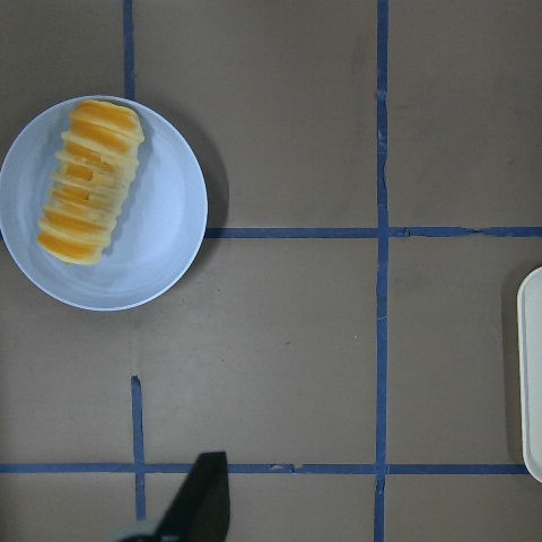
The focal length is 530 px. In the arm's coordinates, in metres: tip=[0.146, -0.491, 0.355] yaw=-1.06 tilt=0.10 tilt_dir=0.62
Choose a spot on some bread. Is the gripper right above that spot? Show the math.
Bread: at (93, 175)
Spot straight below the gripper: (363, 323)
Error right in the picture ~ -0.240 m
Error up in the picture ~ 0.144 m
Picture right, in the arm's axes = (cos(yaw), sin(yaw)) = (cos(-1.06), sin(-1.06)) = (0.489, -0.872)
Picture up, in the arm's axes = (-sin(yaw), cos(yaw)) = (0.872, 0.489)
Move = error right * picture right + error up * picture up = -0.240 * (0.489, -0.872) + 0.144 * (0.872, 0.489) = (0.008, 0.280) m
New position = tip + move = (0.146, -0.491) + (0.008, 0.280) = (0.154, -0.211) m
Length of the move = sqrt(0.008**2 + 0.280**2) = 0.280 m
Lined up (within 0.02 m)? 0.280 >= 0.02, so no
